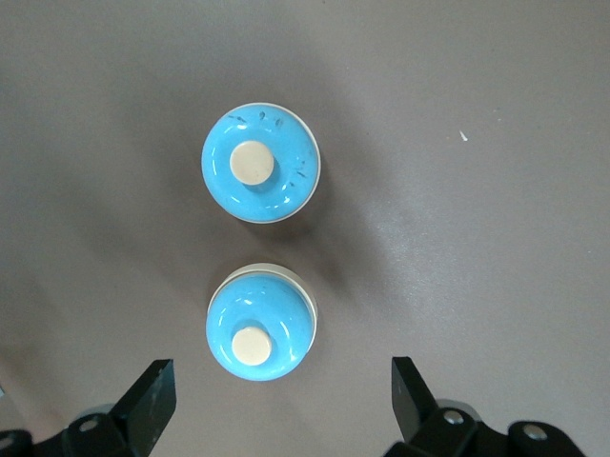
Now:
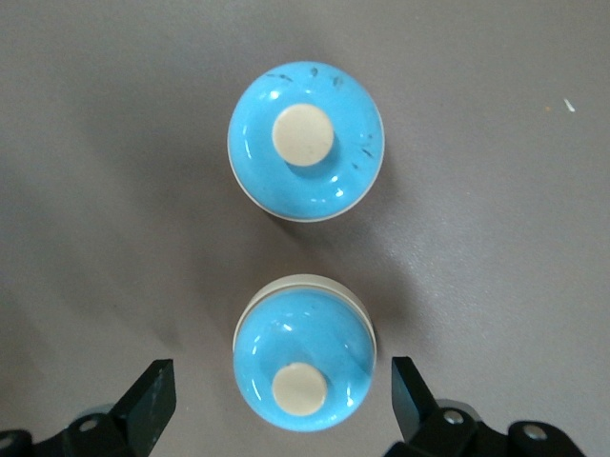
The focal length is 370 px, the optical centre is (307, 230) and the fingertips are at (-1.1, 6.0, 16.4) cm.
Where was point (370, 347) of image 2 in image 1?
[309, 317]
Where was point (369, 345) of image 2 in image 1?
[309, 315]
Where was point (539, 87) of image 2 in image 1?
[441, 121]
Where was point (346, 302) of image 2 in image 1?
[292, 284]
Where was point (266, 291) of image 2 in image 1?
[234, 274]
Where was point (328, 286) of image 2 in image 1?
[279, 272]
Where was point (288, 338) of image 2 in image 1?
[245, 309]
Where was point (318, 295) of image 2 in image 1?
[271, 279]
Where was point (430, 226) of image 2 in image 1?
[360, 225]
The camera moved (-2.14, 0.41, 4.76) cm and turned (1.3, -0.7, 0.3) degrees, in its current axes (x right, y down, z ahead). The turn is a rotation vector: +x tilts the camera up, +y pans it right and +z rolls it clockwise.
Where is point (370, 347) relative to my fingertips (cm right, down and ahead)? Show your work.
In image 1: (309, 317)
Lens distortion: small
Corrected for the turn = (309, 317) rotated by (-1.3, 0.7, -0.3) degrees = (314, 326)
Disparity in x = 314 - 370 = -56 px
Pixels from centre = 314 - 307 = 7 px
Depth = (focal length × move right - pixels from centre × move ahead) / disparity = (370 × (-2.14) - 7 × 4.76) / (-56) = (-791.8 - 33.32) / (-56) = -825.12 / (-56) = 14.7 cm
Right of the camera = (x - centre x) × depth / focal length = (370 - 307) × 14.7 / 370 = 2.5 cm
Down from the camera = (y - centre y) × depth / focal length = (347 - 230) × 14.7 / 370 = 4.6 cm
Offset = (right, down, depth) - fingertips = (2.5, 4.6, 14.7) - (-1.1, 6.0, 16.4) = (3.6, -1.4, -1.7) cm
If I closed now, would that point be between the fingertips? maybe
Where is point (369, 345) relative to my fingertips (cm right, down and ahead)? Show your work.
In image 1: (309, 315)
Lens distortion: small
Corrected for the turn = (309, 315) rotated by (-1.3, 0.7, -0.3) degrees = (314, 324)
Disparity in x = 314 - 369 = -55 px
Pixels from centre = 314 - 307 = 7 px
Depth = (focal length × move right - pixels from centre × move ahead) / disparity = (370 × (-2.14) - 7 × 4.76) / (-55) = (-791.8 - 33.32) / (-55) = -825.12 / (-55) = 15.0 cm
Right of the camera = (x - centre x) × depth / focal length = (369 - 307) × 15.0 / 370 = 2.5 cm
Down from the camera = (y - centre y) × depth / focal length = (345 - 230) × 15.0 / 370 = 4.7 cm
Offset = (right, down, depth) - fingertips = (2.5, 4.7, 15.0) - (-1.1, 6.0, 16.4) = (3.6, -1.3, -1.4) cm
If I closed now, would that point be between the fingertips? maybe
